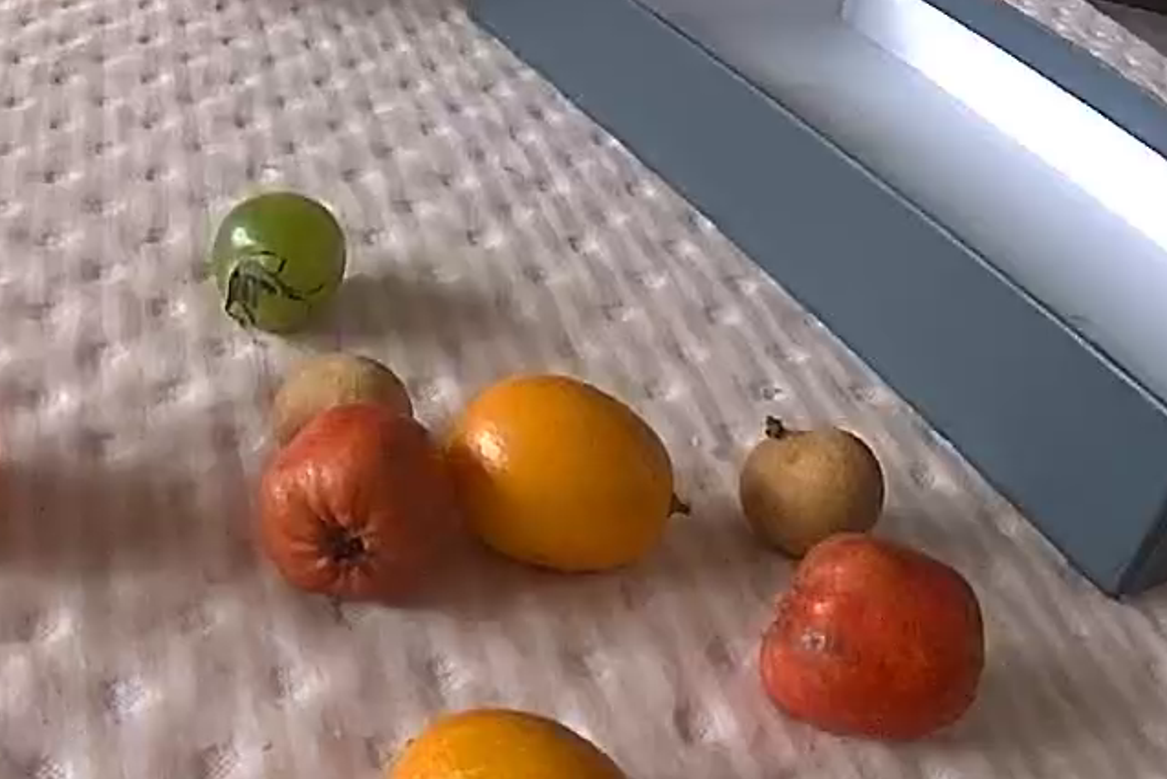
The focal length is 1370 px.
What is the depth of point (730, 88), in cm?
32.8
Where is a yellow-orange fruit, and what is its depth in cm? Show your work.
Location: (565, 471)
Opposite edges: (455, 473), (673, 473)
Size in the image = 673 - 455 = 218 px
Actual size ≈ 3.7 cm
Depth = focal length × actual size / size in the image = 1370 × 3.7 / 218 = 23.3 cm
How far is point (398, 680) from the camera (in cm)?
21.2
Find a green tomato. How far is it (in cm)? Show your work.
Location: (275, 255)
Opposite edges: (253, 330), (298, 195)
Size in the image = √((298 - 253)² + (330 - 195)²) = 142 px
Actual size ≈ 3.0 cm
Depth = focal length × actual size / size in the image = 1370 × 3.0 / 142 = 28.9 cm
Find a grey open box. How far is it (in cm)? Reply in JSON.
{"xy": [1004, 169], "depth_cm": 42.7}
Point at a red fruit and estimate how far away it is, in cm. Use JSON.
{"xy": [871, 636], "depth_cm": 20.4}
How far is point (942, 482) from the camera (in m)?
0.28
